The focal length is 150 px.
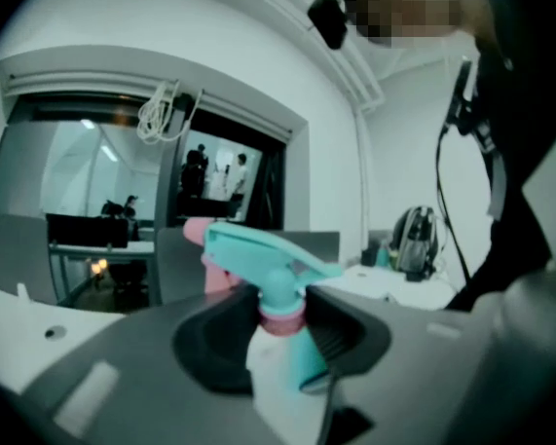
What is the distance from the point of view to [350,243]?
1326mm

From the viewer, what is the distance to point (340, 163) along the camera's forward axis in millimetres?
1200

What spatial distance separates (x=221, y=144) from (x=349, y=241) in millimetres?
1411

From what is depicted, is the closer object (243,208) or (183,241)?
(183,241)

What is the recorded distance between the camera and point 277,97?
28.10 inches

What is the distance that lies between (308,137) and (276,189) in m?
0.446

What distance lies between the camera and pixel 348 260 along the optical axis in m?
1.300

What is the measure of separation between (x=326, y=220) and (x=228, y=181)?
0.840m

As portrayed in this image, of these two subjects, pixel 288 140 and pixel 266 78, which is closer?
pixel 266 78

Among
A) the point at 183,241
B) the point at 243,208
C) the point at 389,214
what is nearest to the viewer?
the point at 183,241

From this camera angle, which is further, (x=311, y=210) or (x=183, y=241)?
(x=311, y=210)

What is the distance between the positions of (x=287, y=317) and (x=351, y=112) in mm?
2305

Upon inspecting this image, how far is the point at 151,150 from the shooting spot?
705 mm

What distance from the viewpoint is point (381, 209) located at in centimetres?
162.4

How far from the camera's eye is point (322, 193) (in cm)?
99.3

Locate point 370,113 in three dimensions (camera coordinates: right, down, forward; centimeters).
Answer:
(136.4, -158.9, 160.6)

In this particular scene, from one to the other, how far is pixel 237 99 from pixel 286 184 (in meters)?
0.659

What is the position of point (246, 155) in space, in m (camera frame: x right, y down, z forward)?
(-0.276, -0.590, 1.196)

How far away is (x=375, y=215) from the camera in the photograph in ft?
5.321

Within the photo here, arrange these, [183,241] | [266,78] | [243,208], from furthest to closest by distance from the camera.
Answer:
1. [243,208]
2. [266,78]
3. [183,241]

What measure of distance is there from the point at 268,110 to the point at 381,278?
3.954 ft

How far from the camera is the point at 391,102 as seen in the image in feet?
4.399

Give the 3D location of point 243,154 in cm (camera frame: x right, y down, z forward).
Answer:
(-30.1, -59.6, 118.7)
